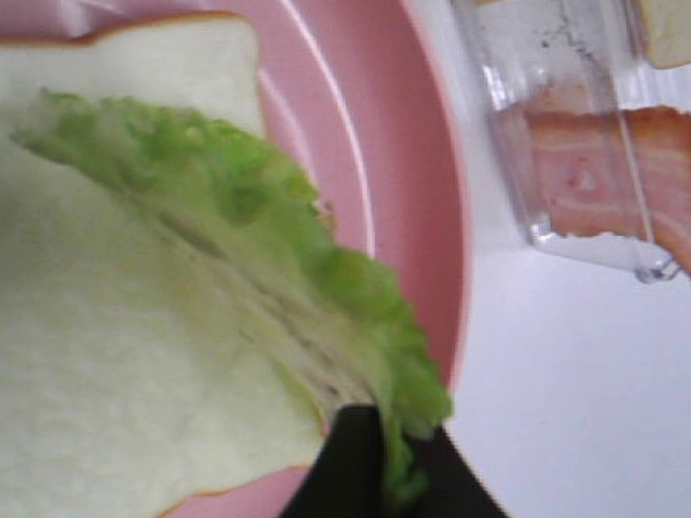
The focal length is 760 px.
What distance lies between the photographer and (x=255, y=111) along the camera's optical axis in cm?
16.4

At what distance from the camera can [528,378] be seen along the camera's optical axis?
28.3 centimetres

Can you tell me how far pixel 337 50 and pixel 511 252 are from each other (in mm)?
115

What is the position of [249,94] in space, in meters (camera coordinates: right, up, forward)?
(-0.020, 0.035, 0.163)

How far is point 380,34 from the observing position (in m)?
0.18

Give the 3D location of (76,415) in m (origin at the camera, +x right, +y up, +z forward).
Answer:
(-0.050, -0.029, 0.146)

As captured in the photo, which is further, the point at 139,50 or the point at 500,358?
the point at 500,358

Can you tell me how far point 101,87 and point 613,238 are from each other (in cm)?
16.5

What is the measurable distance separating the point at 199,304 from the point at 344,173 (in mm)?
60

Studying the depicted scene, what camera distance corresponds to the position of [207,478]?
0.549 feet

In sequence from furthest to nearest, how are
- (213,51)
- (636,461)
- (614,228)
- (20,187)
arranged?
(636,461) → (614,228) → (213,51) → (20,187)

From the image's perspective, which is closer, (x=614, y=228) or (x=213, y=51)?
(x=213, y=51)

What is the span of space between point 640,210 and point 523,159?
1.85 inches

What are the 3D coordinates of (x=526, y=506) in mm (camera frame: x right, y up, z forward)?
(69, -94, 287)

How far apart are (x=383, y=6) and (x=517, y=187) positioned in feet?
0.35

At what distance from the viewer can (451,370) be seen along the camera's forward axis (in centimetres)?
20.3

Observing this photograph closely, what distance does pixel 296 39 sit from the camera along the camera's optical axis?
186 mm

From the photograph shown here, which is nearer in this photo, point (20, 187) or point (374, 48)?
point (20, 187)

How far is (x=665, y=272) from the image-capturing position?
23.1 centimetres

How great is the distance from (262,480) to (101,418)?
59 mm

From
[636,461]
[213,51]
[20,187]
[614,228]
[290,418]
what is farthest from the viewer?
[636,461]

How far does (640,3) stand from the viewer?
29.4cm

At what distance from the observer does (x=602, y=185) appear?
234 mm
